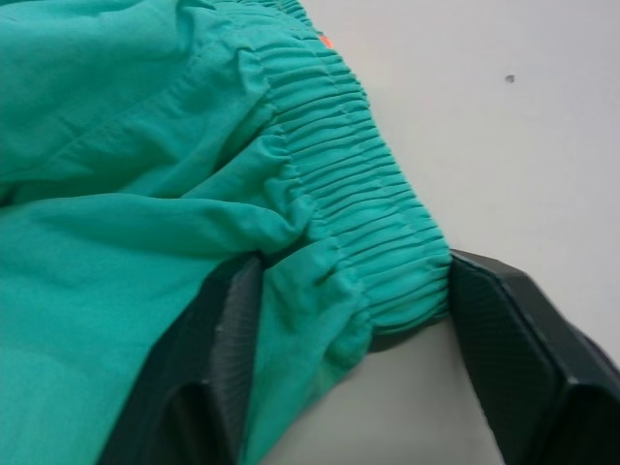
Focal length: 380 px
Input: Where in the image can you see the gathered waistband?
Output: (368,222)
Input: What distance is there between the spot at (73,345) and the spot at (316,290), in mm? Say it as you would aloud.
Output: fifty-nine millimetres
